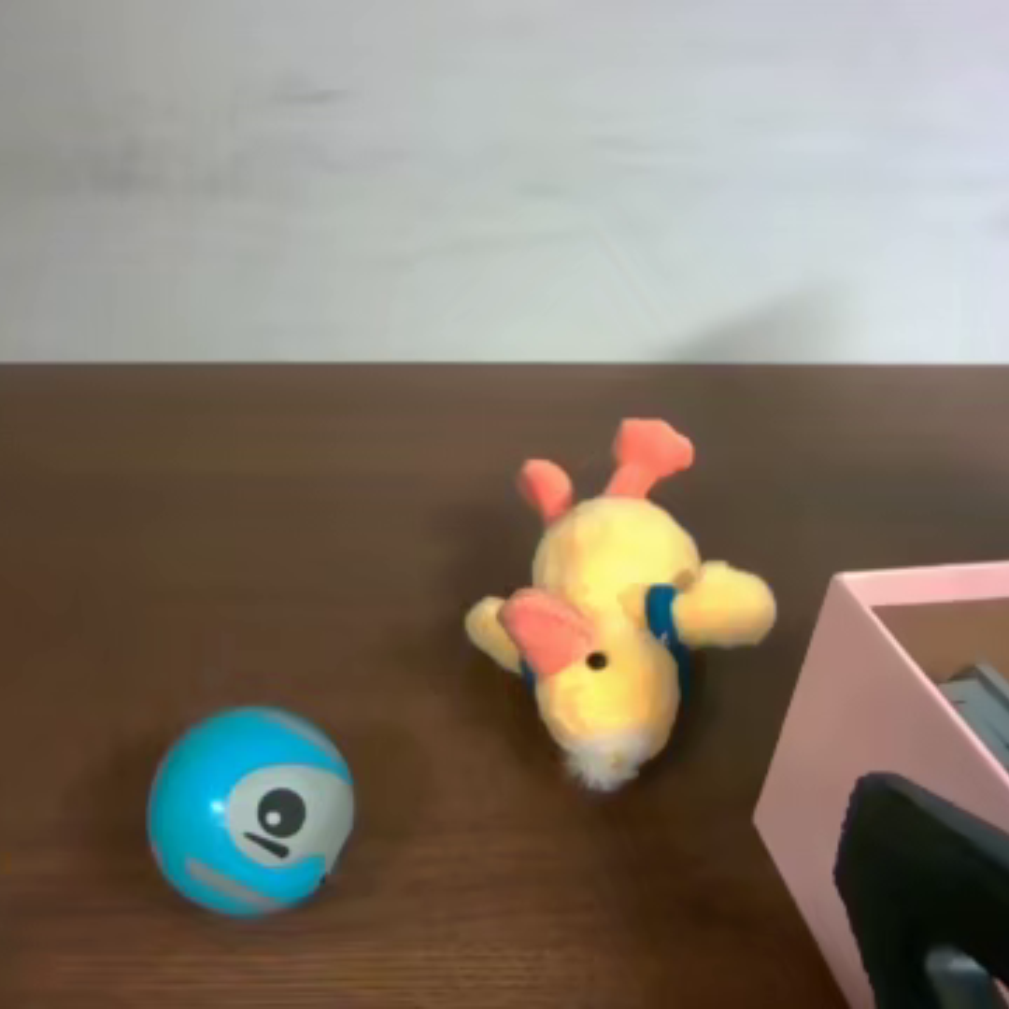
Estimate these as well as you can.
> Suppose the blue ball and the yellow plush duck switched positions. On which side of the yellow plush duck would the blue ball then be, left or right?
Right
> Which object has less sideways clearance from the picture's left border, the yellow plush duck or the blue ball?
The blue ball
